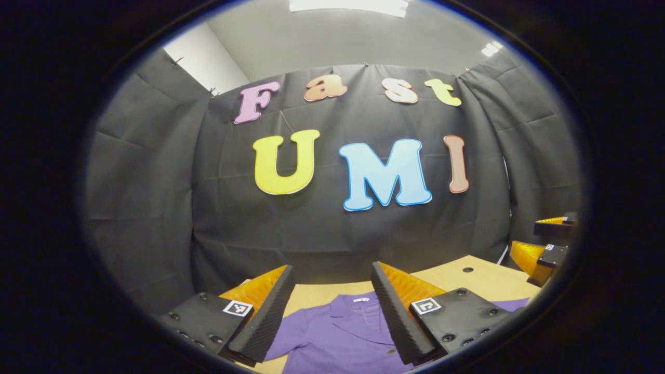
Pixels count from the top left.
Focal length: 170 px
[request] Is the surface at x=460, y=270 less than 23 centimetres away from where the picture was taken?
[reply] No
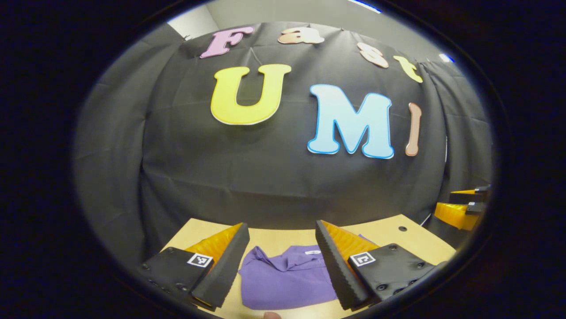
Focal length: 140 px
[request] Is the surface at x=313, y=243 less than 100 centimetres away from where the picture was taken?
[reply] Yes
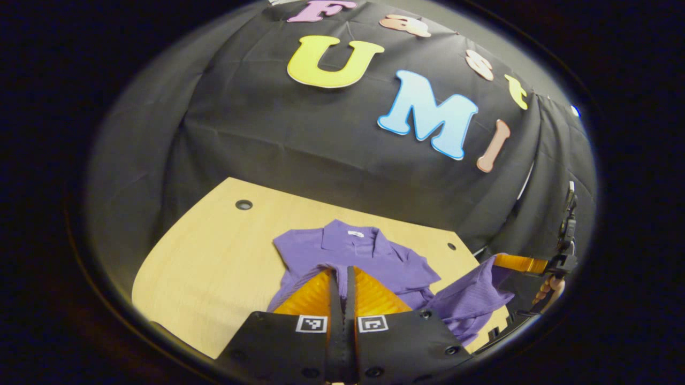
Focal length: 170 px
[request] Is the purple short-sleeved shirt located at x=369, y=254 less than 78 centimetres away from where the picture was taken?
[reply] Yes
